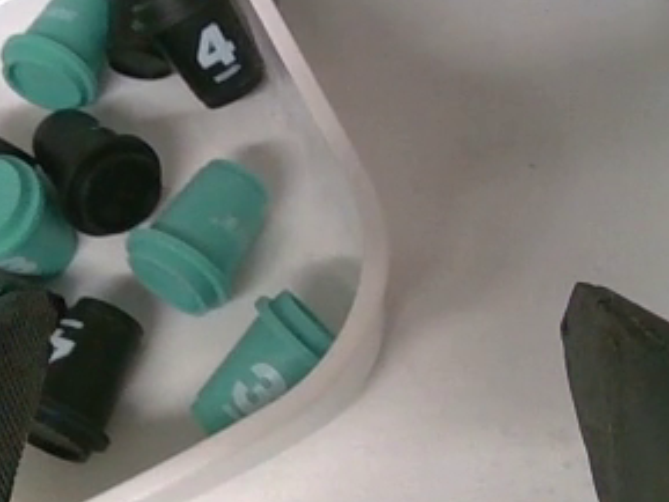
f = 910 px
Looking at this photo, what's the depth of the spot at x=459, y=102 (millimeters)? Depth: 308 millimeters.
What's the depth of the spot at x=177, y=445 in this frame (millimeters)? Close to 280 millimeters.
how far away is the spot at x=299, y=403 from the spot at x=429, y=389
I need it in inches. Roughly 2.7 inches in a straight line.
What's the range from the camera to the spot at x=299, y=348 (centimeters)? Around 25.2 centimeters.
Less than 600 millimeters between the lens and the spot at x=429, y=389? Yes
